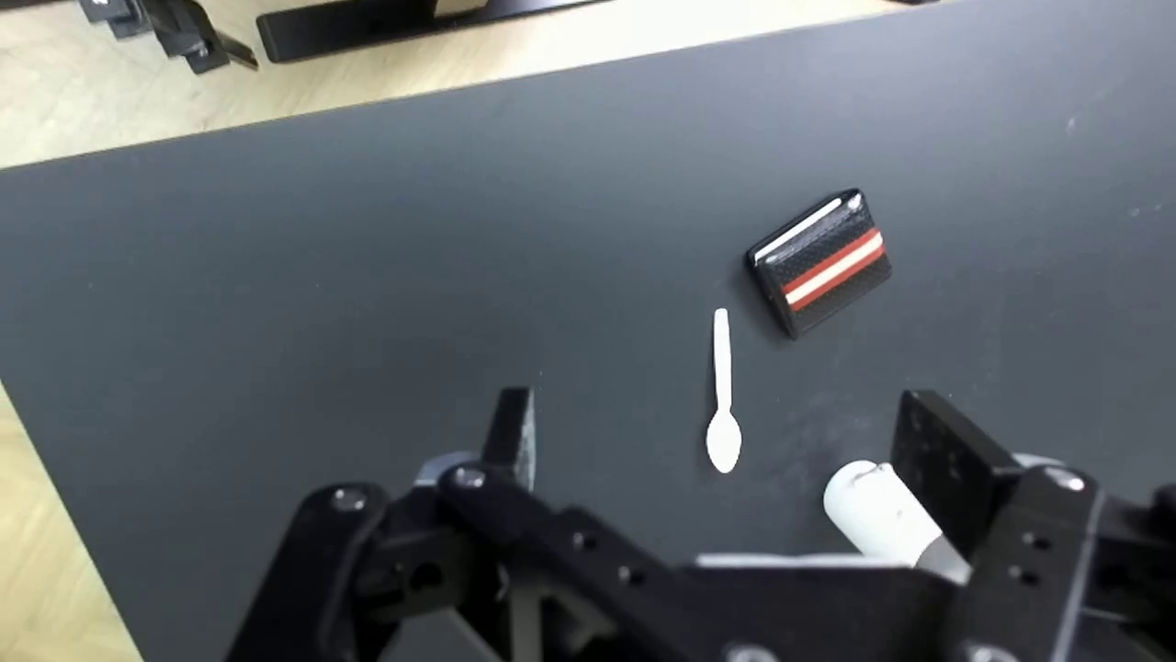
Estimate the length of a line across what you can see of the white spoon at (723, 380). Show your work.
Physical span ≈ 15.3 cm
Endpoints: (723, 309), (723, 473)
Span in pixels = 473 - 309 = 164 px
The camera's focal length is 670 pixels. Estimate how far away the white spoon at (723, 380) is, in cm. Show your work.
Distance from the camera = focal length × physical span / span in pixels = 670 × 15.3 / 164 = 62.5 cm
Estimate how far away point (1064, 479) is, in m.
0.115
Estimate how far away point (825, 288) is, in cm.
57.4
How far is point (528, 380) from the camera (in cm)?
54.8
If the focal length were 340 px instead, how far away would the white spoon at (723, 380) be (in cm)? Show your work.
Distance from the camera = focal length × physical span / span in pixels = 340 × 15.3 / 164 = 31.7 cm
